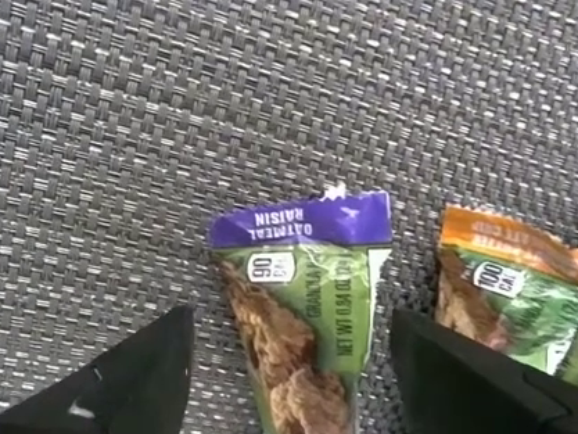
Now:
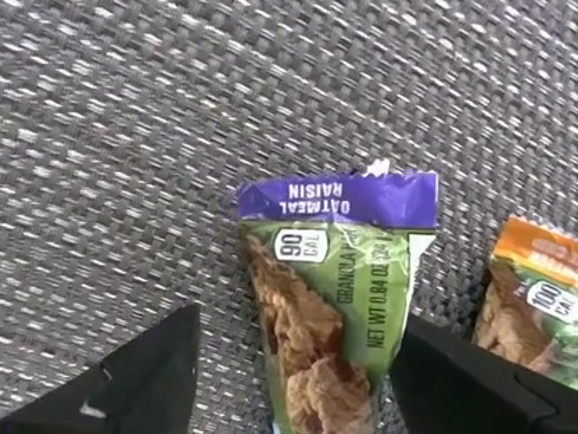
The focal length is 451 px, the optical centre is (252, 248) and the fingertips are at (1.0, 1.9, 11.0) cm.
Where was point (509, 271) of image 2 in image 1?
[455, 256]
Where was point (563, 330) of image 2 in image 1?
[509, 305]
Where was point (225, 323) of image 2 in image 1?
[201, 353]
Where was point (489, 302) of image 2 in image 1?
[443, 289]
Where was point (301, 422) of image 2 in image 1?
[286, 430]
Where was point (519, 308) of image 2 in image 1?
[467, 291]
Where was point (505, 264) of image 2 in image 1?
[451, 250]
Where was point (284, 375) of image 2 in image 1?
[267, 387]
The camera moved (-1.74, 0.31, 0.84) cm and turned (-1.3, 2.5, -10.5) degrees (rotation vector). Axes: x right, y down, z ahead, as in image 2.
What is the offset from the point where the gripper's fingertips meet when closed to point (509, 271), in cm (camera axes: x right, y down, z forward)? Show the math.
Same point in image 1: (455, 256)
Lens distortion: small
With the camera's turn undone = (455, 256) rotated by (1.3, -2.5, 10.5) degrees = (428, 280)
Shift in x = 428 - 509 = -81 px
Pixels from centre = 428 - 252 = 176 px
Depth = (focal length * move right - pixels from centre * move ahead) / shift = (451 * (-1.74) - 176 * 0.84) / (-81) = (-784.74 - 147.84) / (-81) = -932.58 / (-81) = 11.5 cm
Right of the camera = (x - centre x) * depth / focal length = (509 - 252) * 11.5 / 451 = 6.6 cm
Down from the camera = (y - centre y) * depth / focal length = (271 - 248) * 11.5 / 451 = 0.6 cm
Offset = (right, down, depth) - fingertips = (6.6, 0.6, 11.5) - (1.0, 1.9, 11.0) = (5.6, -1.3, 0.5) cm
Between the fingers? no
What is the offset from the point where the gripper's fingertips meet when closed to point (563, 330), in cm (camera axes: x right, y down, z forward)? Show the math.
Same point in image 1: (509, 305)
Lens distortion: small
With the camera's turn undone = (509, 305) rotated by (1.3, -2.5, 10.5) degrees = (470, 336)
Shift in x = 470 - 563 = -93 px
Pixels from centre = 470 - 252 = 218 px
Depth = (focal length * move right - pixels from centre * move ahead) / shift = (451 * (-1.74) - 218 * 0.84) / (-93) = (-784.74 - 183.12) / (-93) = -967.86 / (-93) = 10.4 cm
Right of the camera = (x - centre x) * depth / focal length = (563 - 252) * 10.4 / 451 = 7.2 cm
Down from the camera = (y - centre y) * depth / focal length = (330 - 248) * 10.4 / 451 = 1.9 cm
Offset = (right, down, depth) - fingertips = (7.2, 1.9, 10.4) - (1.0, 1.9, 11.0) = (6.2, 0.0, -0.6) cm
Between the fingers? no
